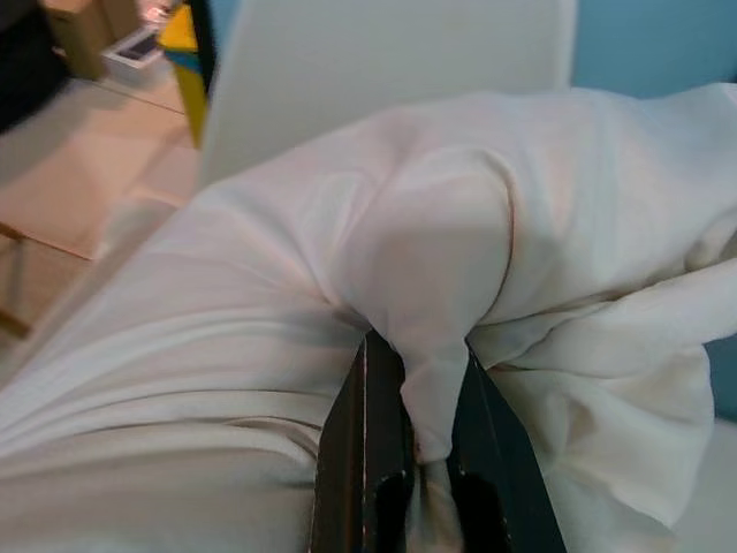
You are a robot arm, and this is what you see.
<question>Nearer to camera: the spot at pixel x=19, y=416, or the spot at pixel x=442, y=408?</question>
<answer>spot at pixel x=442, y=408</answer>
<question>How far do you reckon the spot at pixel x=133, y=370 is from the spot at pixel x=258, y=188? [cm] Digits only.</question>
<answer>5.8</answer>
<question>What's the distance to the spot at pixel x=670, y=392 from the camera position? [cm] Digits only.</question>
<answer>9.8</answer>
